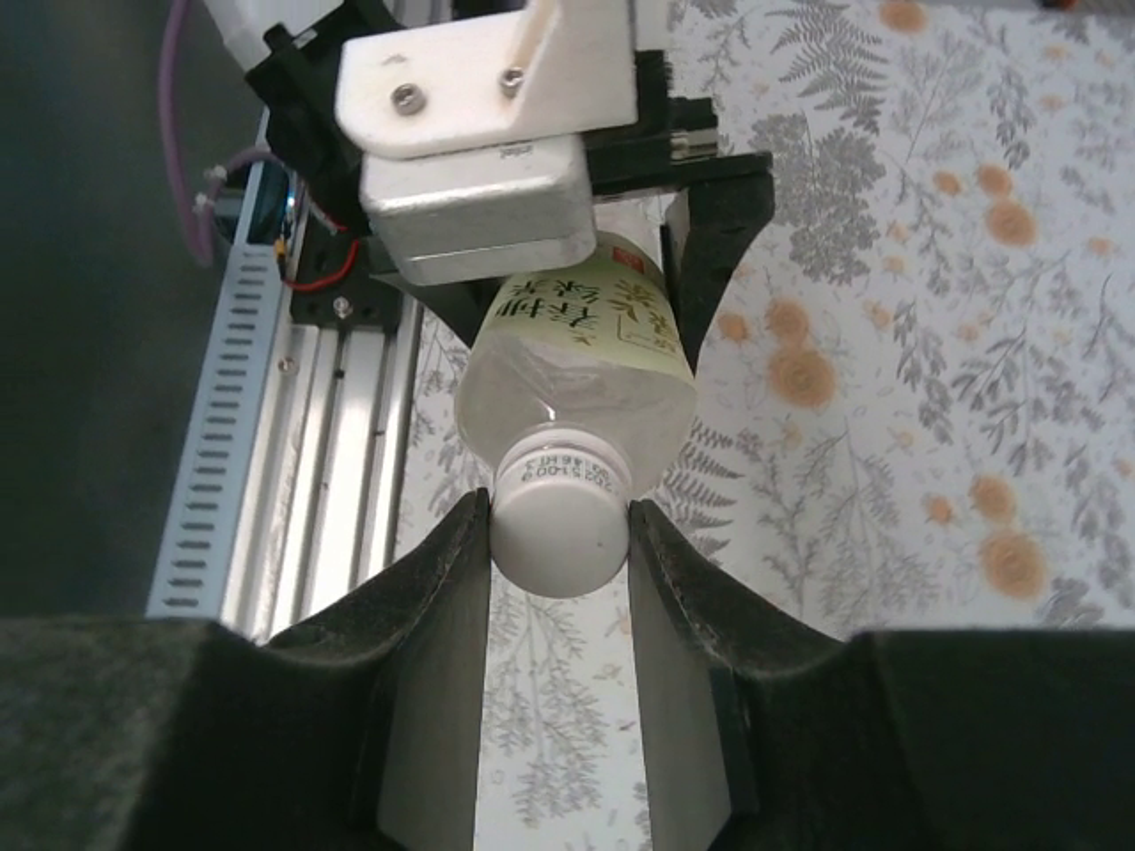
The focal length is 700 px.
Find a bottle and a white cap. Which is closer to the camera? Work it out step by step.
Bottle: at (577, 398), depth ≈ 17.0 cm
White cap: at (557, 527), depth ≈ 13.8 cm
Comparison: 13.8 < 17.0
Closer to the camera: white cap
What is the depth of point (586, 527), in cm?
13.8
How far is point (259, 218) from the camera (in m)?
0.485
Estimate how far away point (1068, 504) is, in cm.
44.6
